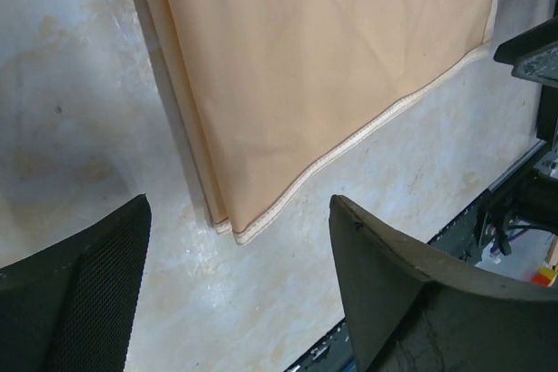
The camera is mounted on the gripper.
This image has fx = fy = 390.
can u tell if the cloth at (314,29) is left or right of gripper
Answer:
right
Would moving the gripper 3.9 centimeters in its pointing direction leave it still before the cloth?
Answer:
yep
